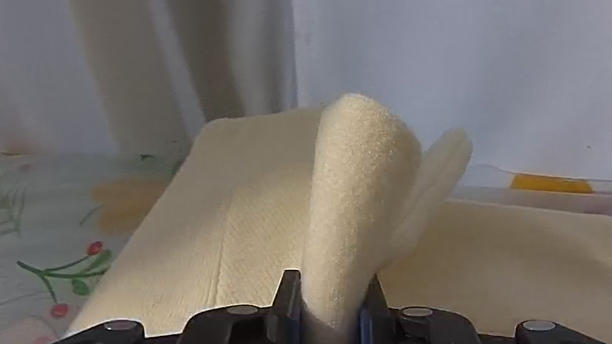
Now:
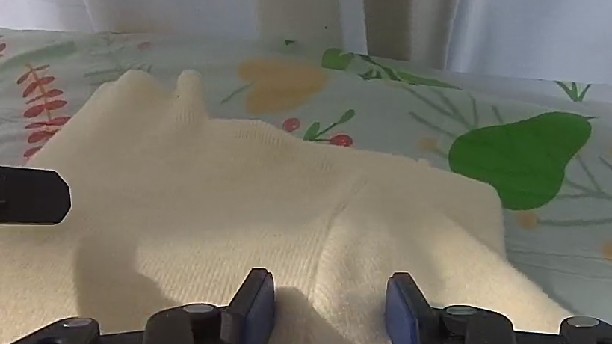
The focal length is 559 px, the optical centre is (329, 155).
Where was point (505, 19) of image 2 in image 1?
hidden
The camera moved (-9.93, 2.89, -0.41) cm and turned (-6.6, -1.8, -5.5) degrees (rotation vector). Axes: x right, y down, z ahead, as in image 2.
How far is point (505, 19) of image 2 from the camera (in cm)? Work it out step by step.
Same point in image 1: hidden, so can't triangulate
Depth by eye ≈ 39.1 cm
